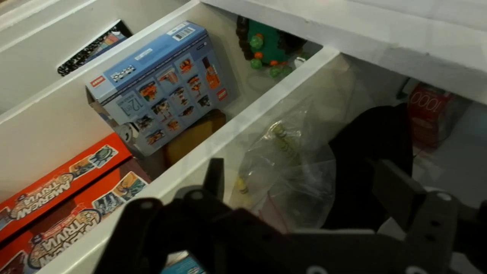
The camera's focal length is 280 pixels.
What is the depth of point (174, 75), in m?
0.431
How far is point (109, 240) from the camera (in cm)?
8.9
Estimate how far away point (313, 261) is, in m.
0.072
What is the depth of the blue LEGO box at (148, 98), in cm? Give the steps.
Real size ≈ 19.5 cm
Edges: (109, 124), (215, 56)
Apparent size = sqrt((215 - 109)^2 + (124 - 56)^2) = 126 px
Depth = focal length * real size / apparent size = 280 * 19.5 / 126 = 43.3 cm
